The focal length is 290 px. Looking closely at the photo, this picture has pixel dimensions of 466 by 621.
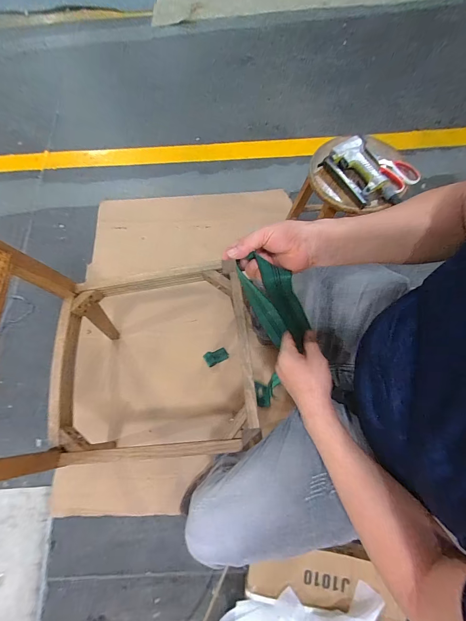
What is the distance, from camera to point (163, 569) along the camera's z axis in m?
0.891

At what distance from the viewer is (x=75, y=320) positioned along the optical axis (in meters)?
0.741

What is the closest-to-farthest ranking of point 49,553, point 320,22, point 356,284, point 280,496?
point 280,496 < point 356,284 < point 49,553 < point 320,22

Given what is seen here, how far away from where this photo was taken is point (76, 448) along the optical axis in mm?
617

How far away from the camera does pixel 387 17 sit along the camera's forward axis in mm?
1628

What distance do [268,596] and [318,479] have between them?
1.771 ft

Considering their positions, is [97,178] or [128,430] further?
[97,178]

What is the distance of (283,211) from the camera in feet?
4.289

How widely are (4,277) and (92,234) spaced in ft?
3.119

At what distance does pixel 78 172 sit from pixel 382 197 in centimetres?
140.6

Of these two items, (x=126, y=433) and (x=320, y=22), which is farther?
(x=320, y=22)

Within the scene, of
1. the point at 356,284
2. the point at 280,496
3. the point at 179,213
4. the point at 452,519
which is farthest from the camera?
the point at 179,213

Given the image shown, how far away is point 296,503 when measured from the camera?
442 mm

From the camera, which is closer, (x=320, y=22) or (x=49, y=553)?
(x=49, y=553)

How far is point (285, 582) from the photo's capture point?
747 mm

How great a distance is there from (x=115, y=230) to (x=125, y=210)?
0.099 meters

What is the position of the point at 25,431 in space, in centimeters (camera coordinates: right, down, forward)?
(-77.7, 45.2, 108.1)

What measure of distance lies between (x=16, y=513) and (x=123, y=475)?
1.193 feet

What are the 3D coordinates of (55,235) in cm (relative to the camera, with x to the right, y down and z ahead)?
(-84.8, -35.9, 138.0)

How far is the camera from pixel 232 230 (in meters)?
1.316

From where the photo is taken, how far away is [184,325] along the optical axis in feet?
3.739

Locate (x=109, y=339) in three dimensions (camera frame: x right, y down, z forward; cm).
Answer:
(-48.0, 11.2, 112.2)

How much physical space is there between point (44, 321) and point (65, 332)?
61.1cm
